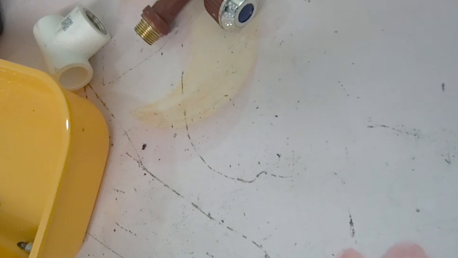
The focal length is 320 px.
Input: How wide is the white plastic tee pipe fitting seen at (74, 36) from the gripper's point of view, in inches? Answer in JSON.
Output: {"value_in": 2.3}
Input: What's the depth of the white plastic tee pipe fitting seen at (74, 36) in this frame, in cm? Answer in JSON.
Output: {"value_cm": 27.2}
